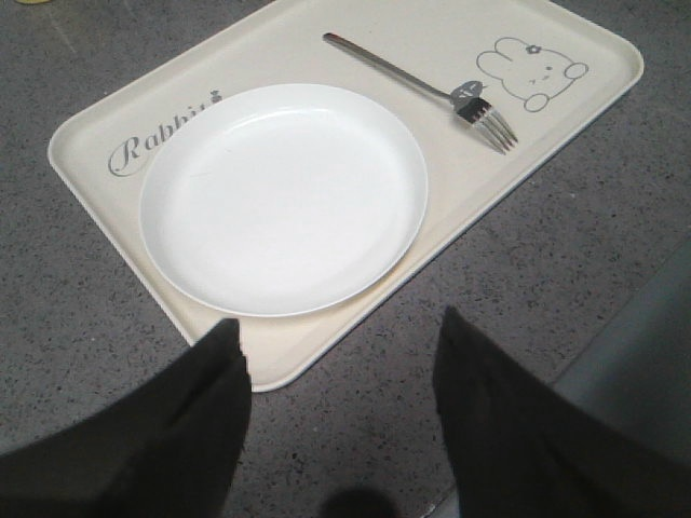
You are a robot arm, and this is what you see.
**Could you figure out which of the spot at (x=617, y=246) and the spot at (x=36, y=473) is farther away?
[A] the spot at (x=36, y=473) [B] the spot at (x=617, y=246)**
B

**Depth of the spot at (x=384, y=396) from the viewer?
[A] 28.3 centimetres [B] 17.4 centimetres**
A

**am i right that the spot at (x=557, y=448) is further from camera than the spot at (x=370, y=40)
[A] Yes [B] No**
B

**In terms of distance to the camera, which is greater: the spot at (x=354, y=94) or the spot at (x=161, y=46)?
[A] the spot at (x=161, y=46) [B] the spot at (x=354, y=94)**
A

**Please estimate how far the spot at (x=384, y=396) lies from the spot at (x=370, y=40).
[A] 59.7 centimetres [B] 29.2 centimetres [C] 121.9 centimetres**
B

